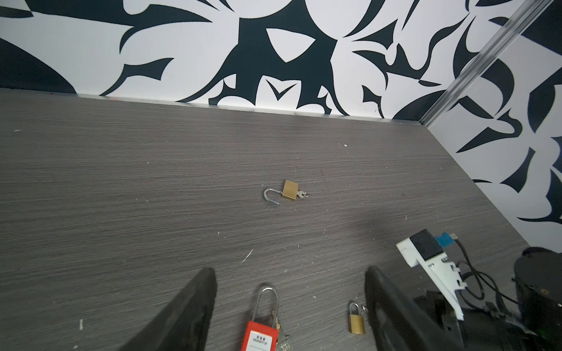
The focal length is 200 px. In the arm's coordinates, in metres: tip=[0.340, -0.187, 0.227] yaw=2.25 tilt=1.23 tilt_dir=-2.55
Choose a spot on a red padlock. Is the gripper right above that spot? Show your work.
Red padlock: at (260, 338)
Spot straight below the gripper: (242, 331)
Offset right in the picture ≈ 0.020 m
Offset up in the picture ≈ -0.007 m
Picture right, in the arm's axes = (cos(yaw), sin(yaw)) = (cos(2.25), sin(2.25)) = (-0.628, 0.778)
Picture up, in the arm's axes = (-sin(yaw), cos(yaw)) = (-0.778, -0.628)
Move = offset right × picture right + offset up × picture up = 0.020 × (-0.628, 0.778) + (-0.007) × (-0.778, -0.628) = (-0.007, 0.020) m
Target = tip + move = (0.340, -0.187) + (-0.007, 0.020) = (0.333, -0.167) m
Length of the move = √((-0.007)² + 0.020²) = 0.021 m
Lined up (within 0.02 m)? 0.021 ≥ 0.02, so no
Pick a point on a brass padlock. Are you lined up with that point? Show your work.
Brass padlock: at (356, 318)
Spot straight below the gripper: (242, 331)
Offset right in the picture ≈ 0.156 m
Offset up in the picture ≈ 0.015 m
Picture right, in the arm's axes = (cos(yaw), sin(yaw)) = (cos(2.25), sin(2.25)) = (-0.628, 0.778)
Picture up, in the arm's axes = (-sin(yaw), cos(yaw)) = (-0.778, -0.628)
Move = offset right × picture right + offset up × picture up = 0.156 × (-0.628, 0.778) + 0.015 × (-0.778, -0.628) = (-0.110, 0.112) m
Target = tip + move = (0.340, -0.187) + (-0.110, 0.112) = (0.230, -0.075) m
Length of the move = √((-0.110)² + 0.112²) = 0.157 m
Lined up (within 0.02 m)? 0.157 ≥ 0.02, so no
